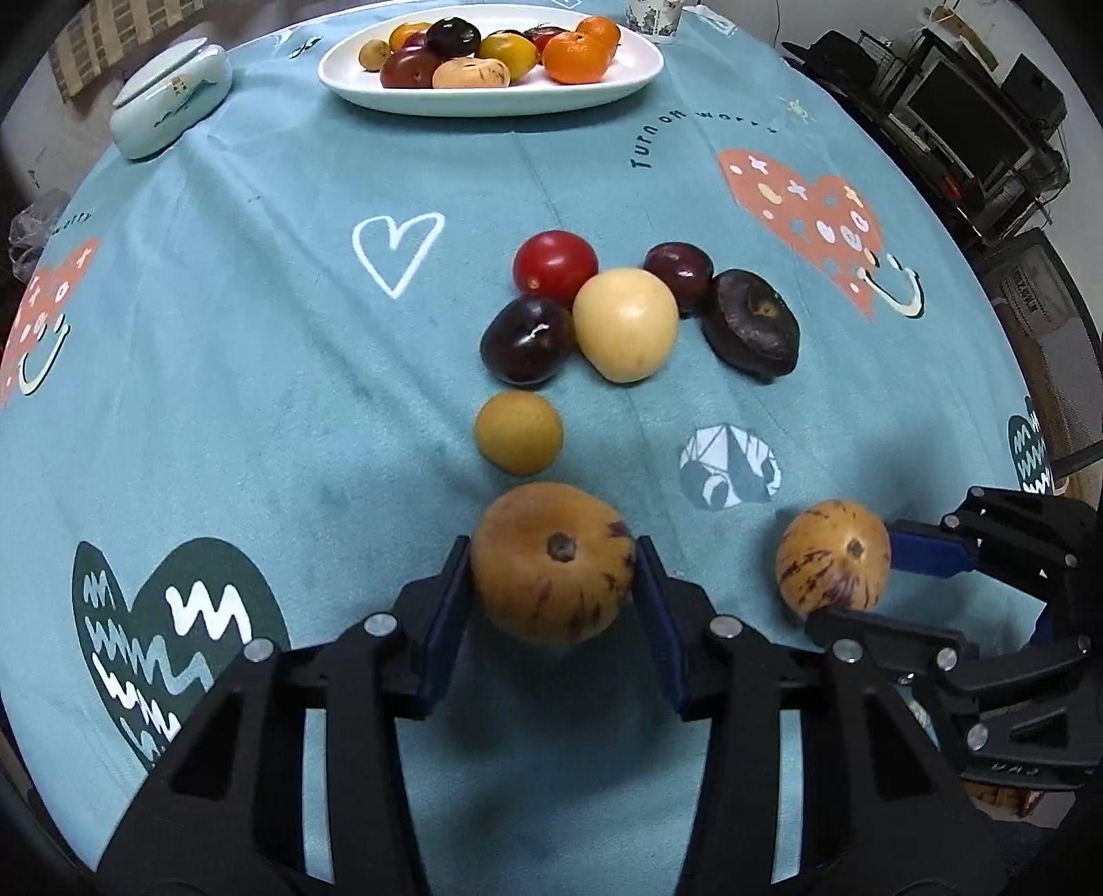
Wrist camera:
Where is the wrinkled dark purple fruit at (x=751, y=323) relative to the small tan fruit at (x=518, y=431) in the image, left or right?
right

Relative to where the white oval plate at (x=620, y=86) is, is the small tan fruit at (x=518, y=431) farther from the lens or closer to it?
closer

The small plum at (x=680, y=267) remains still. In the picture, must the small tan fruit at (x=518, y=431) travel down or up to get to it?
up

camera frame: the location of the dark plum at (x=527, y=340) relative to the small tan fruit at (x=518, y=431), as left/right, up/down, forward/back distances? In centimetres, please.
right: 0 centimeters, then up: 3 centimeters, then forward: 1 centimeter

Given a 5 centimeters finger opening, is the dark plum at (x=527, y=340) too wide?
no

In terms of the image's left and right, which way does the wrinkled dark purple fruit at (x=751, y=323) go to reach the red tomato at (x=555, y=262)?
left

